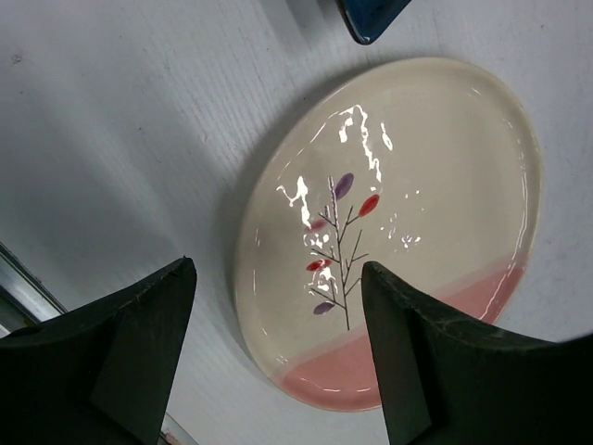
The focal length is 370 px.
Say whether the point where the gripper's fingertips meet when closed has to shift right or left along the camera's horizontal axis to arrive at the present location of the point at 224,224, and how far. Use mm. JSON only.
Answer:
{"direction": "left", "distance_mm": 25}

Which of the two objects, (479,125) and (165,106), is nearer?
(165,106)

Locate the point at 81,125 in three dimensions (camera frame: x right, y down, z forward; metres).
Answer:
(-0.080, -0.039, 0.139)

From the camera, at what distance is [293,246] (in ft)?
0.611

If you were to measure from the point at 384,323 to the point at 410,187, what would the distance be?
11.3 centimetres

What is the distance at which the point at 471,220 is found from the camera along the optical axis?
0.766 ft

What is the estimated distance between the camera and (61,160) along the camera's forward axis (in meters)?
0.140

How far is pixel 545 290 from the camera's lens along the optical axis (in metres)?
0.297

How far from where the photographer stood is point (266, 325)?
19.6 centimetres

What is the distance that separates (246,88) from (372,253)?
11.3 centimetres

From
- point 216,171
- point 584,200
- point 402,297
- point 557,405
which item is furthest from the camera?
point 584,200

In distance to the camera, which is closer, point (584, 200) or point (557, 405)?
point (557, 405)

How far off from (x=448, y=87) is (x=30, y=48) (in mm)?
186

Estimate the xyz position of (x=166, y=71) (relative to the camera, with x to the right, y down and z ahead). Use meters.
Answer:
(-0.049, -0.062, 0.144)

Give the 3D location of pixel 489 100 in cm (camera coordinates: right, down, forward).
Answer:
(11.2, -7.0, 20.2)

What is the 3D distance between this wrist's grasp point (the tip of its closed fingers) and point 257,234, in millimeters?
29

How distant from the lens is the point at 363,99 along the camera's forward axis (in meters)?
0.174

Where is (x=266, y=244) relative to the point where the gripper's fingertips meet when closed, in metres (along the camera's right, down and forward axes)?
(-0.006, -0.008, 0.029)

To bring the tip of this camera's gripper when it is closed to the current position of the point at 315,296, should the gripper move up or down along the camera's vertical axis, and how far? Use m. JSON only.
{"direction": "down", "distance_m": 0.022}

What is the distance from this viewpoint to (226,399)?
0.673ft

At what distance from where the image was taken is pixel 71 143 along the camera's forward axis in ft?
0.457

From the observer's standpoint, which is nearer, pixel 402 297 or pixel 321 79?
pixel 402 297

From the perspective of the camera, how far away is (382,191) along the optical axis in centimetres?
19.6

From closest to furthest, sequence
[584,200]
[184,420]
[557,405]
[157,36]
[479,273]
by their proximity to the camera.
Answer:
[557,405], [157,36], [184,420], [479,273], [584,200]

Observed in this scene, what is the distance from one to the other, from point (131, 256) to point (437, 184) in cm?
16.9

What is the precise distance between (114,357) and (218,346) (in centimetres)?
11.4

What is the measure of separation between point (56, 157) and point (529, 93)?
0.259 m
